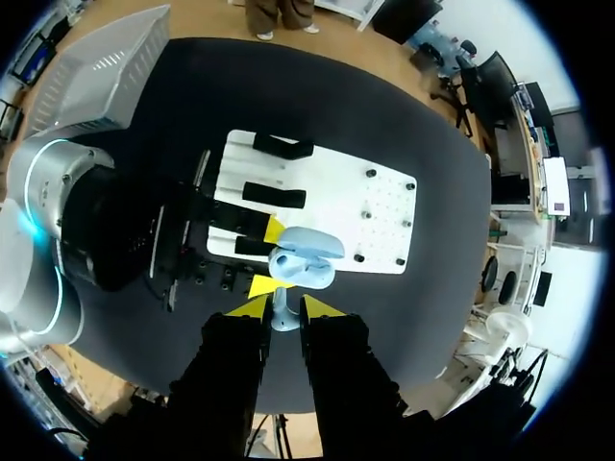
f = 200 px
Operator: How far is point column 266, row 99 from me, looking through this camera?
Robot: About 0.245m.
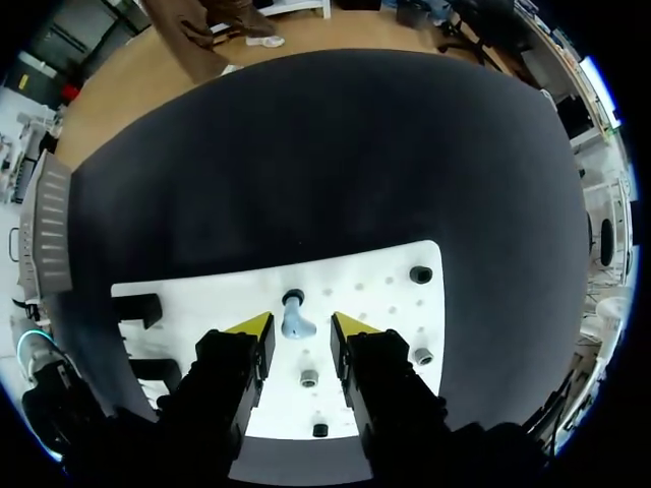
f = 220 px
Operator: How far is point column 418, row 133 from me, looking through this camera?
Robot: About 0.137m.
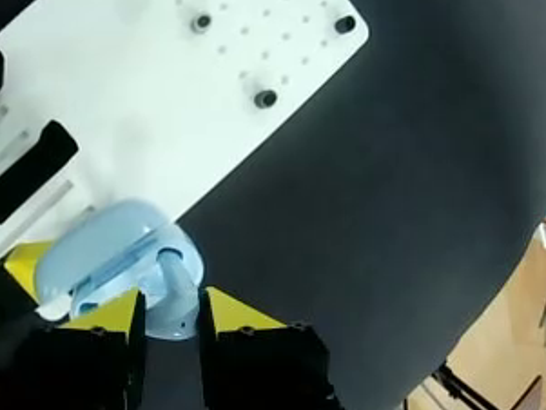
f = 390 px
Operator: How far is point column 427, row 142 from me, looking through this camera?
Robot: About 0.298m.
